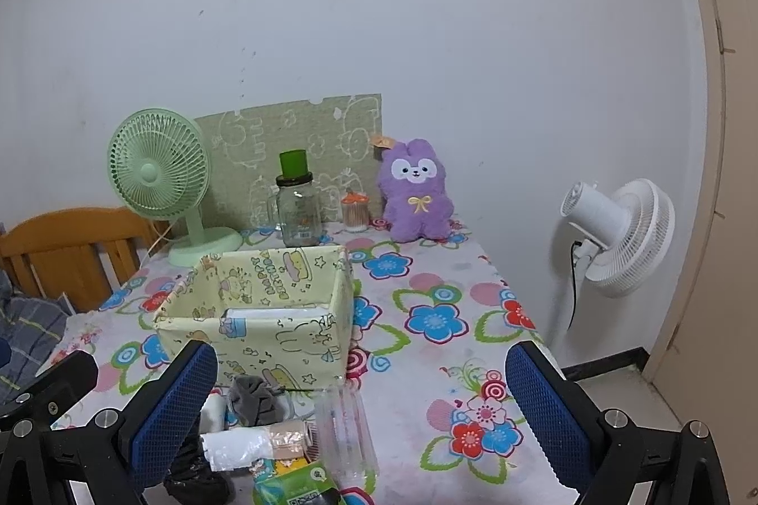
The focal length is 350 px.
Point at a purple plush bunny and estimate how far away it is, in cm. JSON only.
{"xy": [412, 175], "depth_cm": 66.4}
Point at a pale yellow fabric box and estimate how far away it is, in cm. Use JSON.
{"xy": [309, 350], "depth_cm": 31.0}
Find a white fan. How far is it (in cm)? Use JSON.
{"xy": [628, 228], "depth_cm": 58.9}
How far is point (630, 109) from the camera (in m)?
0.681
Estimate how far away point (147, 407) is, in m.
0.068
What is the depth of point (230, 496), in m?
0.221
